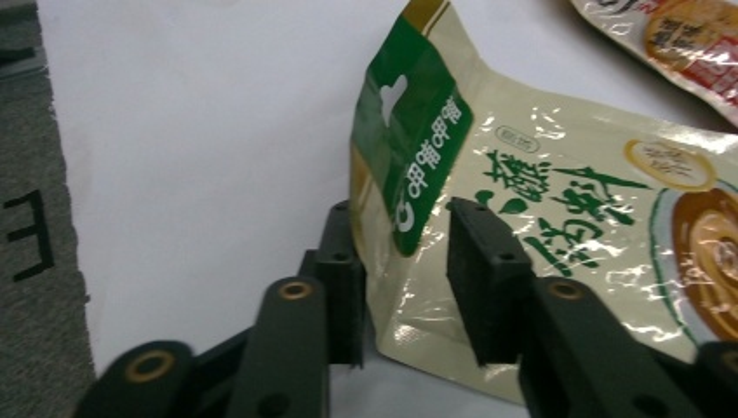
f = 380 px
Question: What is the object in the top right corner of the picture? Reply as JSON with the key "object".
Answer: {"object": "red and white food packet"}

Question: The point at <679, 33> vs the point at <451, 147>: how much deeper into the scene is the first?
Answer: Close to 2.5 centimetres.

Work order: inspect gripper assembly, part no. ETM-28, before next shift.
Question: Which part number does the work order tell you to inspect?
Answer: ETM-28

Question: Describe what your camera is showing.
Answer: Black gripper fingers are positioned around the edge of a shiny food packet with Chinese writing, which lies on a white surface with part of another packet nearby.

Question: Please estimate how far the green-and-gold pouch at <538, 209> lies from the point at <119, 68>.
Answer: Approximately 17.5 centimetres.

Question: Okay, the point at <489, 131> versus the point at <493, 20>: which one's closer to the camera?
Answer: The point at <489, 131>.

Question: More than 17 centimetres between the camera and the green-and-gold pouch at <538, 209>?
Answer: no

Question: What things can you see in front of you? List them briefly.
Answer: Two shiny food packets, a white surface, grey flooring and black gripper fingers.

